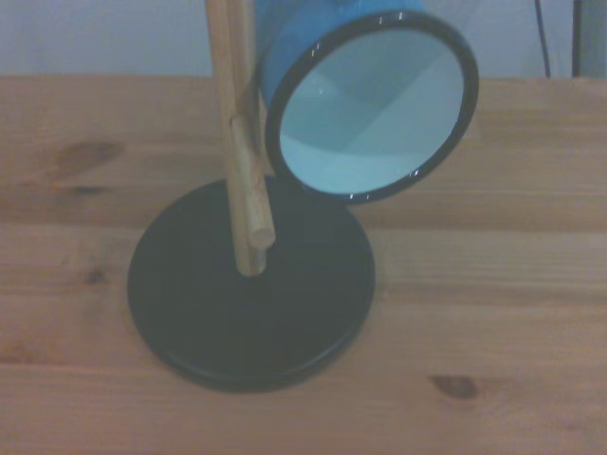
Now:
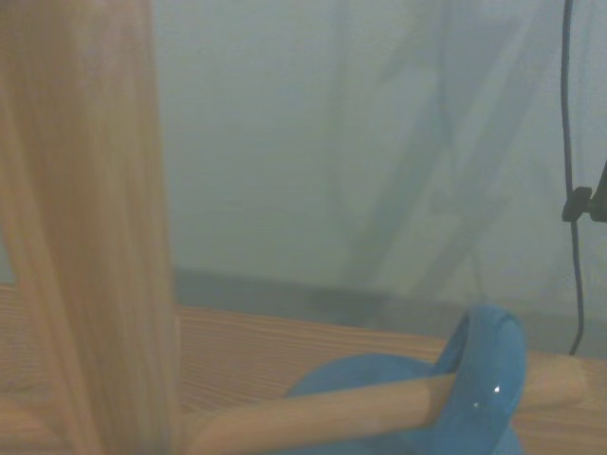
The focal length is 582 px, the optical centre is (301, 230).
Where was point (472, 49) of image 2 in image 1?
out of view
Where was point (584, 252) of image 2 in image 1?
[554, 38]
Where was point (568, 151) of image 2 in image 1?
out of view
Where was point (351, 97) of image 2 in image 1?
out of view
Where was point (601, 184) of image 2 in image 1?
out of view
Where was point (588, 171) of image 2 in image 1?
out of view
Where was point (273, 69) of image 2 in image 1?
out of view
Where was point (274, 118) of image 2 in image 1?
out of view
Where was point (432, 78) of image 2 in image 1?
out of view
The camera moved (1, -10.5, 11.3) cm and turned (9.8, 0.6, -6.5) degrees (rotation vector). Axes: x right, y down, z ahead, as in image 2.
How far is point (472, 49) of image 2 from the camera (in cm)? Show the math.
Match in image 1: out of view, so can't triangulate
Estimated depth ≈ 54.9 cm
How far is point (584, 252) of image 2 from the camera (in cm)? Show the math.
Match in image 1: (554, 38)
Lens distortion: small
With the camera's turn undone = (554, 38) rotated by (-9.8, -0.6, 6.5) degrees = (552, 172)
Disparity in y = 172 - 252 = -80 px
Pixels from centre = 172 - 230 = -58 px
Depth = (focal length · move down - pixels from centre · move ahead) / disparity = (582 · (-10.5) - (-58) · 11.3) / (-80) = (-6111 - (-655.4)) / (-80) = -5455.6 / (-80) = 68.2 cm
